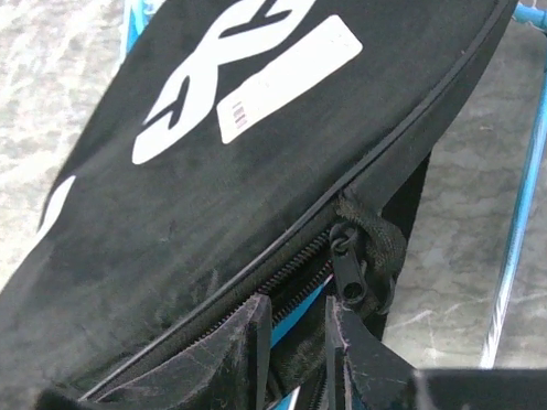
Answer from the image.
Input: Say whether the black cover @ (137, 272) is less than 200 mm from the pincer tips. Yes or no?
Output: Yes.
